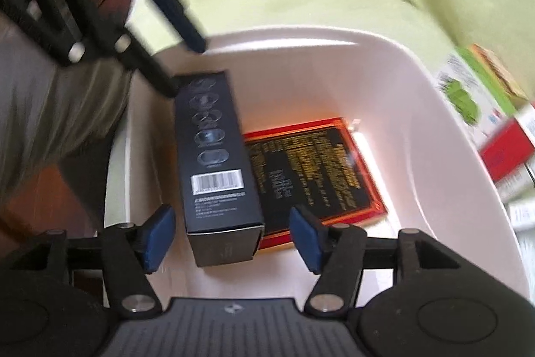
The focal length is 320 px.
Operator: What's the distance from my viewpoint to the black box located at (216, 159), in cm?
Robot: 19.7 cm
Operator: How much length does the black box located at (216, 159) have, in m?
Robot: 0.140 m
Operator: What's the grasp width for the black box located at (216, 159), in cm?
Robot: 4.3 cm
